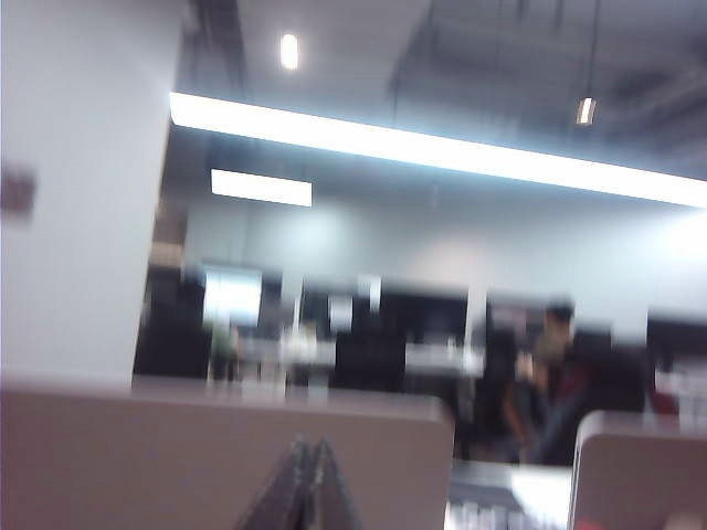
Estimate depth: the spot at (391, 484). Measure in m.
about 0.704 m

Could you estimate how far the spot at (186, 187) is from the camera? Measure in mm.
about 5234 mm

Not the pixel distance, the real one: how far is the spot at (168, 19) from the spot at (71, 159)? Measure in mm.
about 867 mm

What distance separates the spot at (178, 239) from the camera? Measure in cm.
about 511.2 cm

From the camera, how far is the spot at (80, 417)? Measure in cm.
about 64.5 cm

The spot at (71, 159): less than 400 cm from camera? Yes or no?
yes

